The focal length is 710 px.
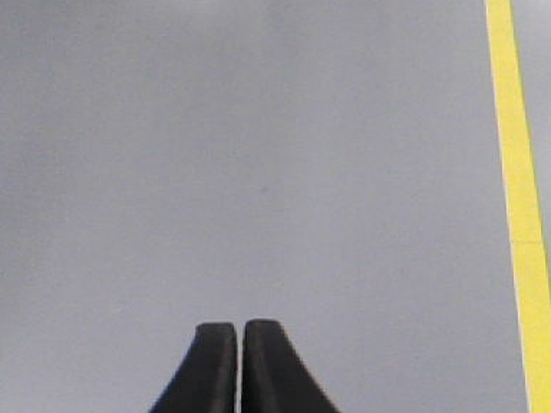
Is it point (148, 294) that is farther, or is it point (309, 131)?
point (309, 131)

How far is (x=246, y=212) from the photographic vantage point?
139.0 cm

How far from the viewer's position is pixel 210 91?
1.636 m

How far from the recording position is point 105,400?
1167mm

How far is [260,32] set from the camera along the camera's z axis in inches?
69.18

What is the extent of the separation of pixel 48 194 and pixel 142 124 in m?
0.266

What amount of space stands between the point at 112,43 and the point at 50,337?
848 mm

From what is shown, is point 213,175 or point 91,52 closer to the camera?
point 213,175

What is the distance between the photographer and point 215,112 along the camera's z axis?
1588 millimetres

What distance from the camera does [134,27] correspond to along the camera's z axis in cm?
182.8

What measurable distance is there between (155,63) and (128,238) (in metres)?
0.541

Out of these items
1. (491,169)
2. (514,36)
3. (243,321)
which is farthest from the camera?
(514,36)

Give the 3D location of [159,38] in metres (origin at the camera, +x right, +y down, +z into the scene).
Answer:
(-0.294, -0.432, 1.789)

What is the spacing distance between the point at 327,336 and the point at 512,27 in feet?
2.976

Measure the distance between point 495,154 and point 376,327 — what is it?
462mm

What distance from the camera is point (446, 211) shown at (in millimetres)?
1346

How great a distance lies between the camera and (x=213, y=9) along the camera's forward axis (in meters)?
1.840

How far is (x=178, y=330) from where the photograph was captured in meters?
1.239

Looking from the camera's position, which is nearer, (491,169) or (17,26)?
(491,169)

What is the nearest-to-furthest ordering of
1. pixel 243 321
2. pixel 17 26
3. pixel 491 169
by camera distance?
pixel 243 321, pixel 491 169, pixel 17 26

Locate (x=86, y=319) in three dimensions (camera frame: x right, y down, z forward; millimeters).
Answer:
(-342, 205, 1272)

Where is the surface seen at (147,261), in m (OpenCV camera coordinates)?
(-0.244, 0.105, 1.339)

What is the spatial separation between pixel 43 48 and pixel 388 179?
3.240ft
